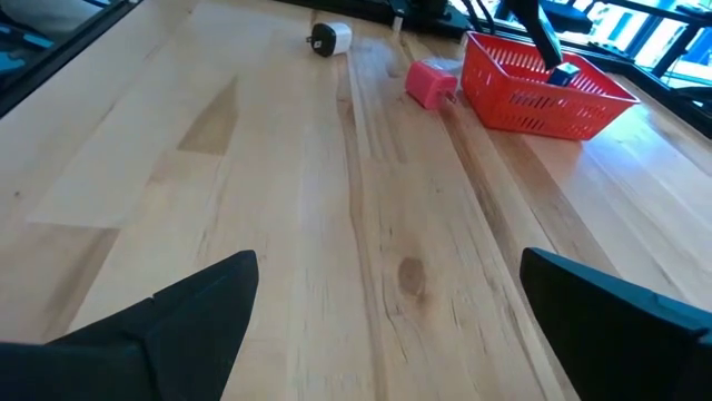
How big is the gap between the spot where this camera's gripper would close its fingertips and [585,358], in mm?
52

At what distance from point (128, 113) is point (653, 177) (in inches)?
18.73

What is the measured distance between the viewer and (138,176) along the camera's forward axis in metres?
0.21

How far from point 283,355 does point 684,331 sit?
0.14m

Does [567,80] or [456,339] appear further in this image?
[567,80]

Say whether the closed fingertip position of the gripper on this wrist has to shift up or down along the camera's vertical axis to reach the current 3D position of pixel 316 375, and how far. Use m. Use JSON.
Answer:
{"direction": "down", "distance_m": 0.056}

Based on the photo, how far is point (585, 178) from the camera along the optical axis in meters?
0.33

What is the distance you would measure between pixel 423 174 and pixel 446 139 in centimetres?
6.4

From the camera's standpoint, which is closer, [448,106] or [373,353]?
[373,353]

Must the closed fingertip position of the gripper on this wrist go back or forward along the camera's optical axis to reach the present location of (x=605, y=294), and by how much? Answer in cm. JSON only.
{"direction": "back", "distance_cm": 3.4}

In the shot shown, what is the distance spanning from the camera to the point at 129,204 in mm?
197

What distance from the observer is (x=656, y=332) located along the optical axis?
64 millimetres

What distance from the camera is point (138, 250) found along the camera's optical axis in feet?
0.58

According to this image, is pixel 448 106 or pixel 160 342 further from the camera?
pixel 448 106

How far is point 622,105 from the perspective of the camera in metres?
0.34

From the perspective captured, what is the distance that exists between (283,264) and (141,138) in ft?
0.45

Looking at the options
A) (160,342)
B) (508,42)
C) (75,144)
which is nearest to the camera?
(160,342)

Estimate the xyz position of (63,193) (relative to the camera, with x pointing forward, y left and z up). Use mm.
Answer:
(192, 163, 4)

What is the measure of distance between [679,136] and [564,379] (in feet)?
1.49

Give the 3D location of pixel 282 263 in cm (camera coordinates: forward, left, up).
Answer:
(19.1, 4.4, -3.3)

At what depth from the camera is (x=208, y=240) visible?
191 millimetres

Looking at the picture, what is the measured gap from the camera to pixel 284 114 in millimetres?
296

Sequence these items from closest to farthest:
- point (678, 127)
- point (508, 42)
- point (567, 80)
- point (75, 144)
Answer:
point (75, 144)
point (567, 80)
point (508, 42)
point (678, 127)

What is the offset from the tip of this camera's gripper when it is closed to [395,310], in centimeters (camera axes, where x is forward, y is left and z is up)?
(7.7, -0.5, -3.8)

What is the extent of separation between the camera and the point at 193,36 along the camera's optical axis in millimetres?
362

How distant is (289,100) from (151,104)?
10.6cm

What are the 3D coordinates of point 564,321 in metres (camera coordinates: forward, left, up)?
(0.087, -0.049, -0.029)
